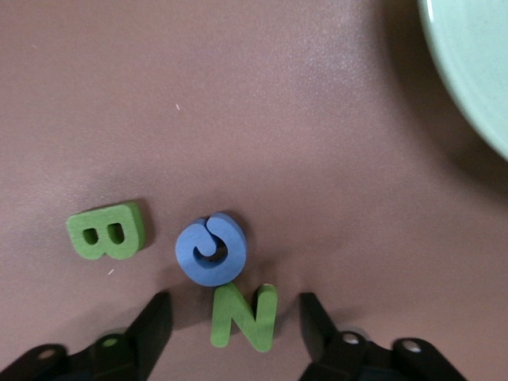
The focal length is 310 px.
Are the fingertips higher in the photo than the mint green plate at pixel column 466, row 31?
no

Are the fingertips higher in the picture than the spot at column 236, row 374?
yes

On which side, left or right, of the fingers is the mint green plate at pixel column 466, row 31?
right

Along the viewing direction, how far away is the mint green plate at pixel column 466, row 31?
~11.7cm

